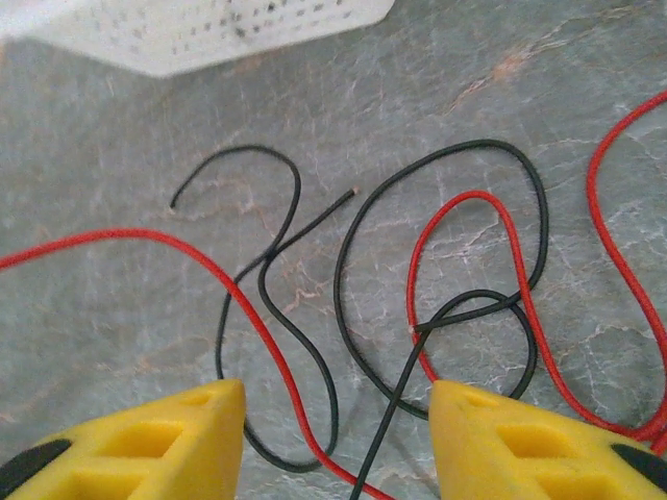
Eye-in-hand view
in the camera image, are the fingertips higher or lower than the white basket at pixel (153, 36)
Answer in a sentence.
The fingertips are lower in the camera image.

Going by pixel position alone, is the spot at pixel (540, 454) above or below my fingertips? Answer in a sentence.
In the image, the spot at pixel (540, 454) is below the fingertips.

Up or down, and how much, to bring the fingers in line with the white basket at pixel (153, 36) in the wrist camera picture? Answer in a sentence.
Shift 7.9 centimeters up to line up.

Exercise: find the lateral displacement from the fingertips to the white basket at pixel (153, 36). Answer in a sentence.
My estimate is 10.6 centimeters to the left.

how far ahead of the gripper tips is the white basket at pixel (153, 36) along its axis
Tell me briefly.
19.1 centimeters.

